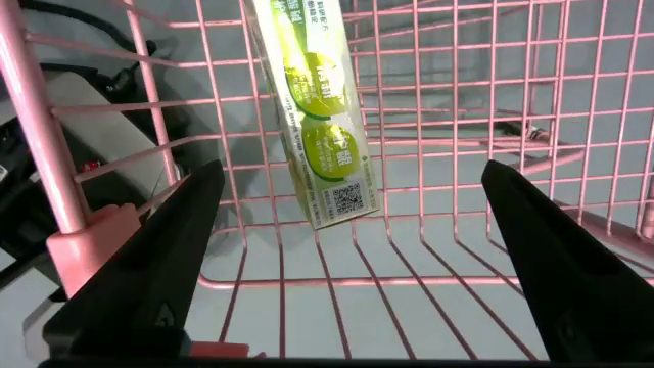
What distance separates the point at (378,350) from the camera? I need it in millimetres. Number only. 933
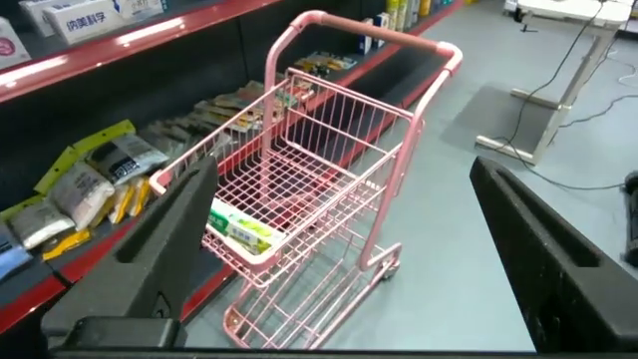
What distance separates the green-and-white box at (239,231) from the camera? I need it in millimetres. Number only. 632
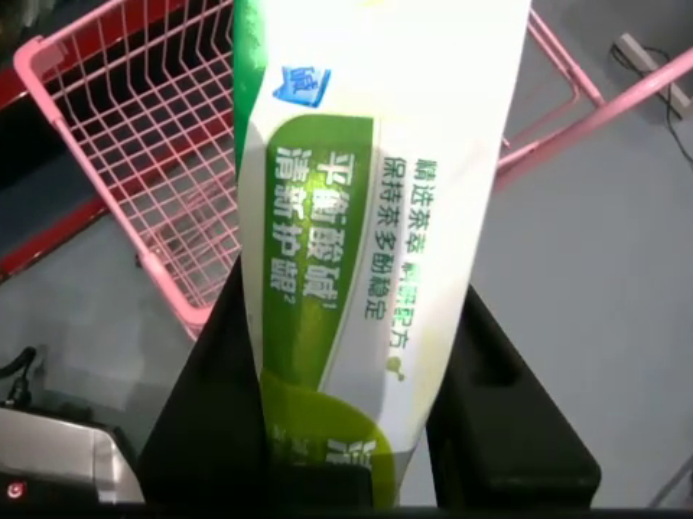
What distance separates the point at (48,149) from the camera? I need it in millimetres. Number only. 925
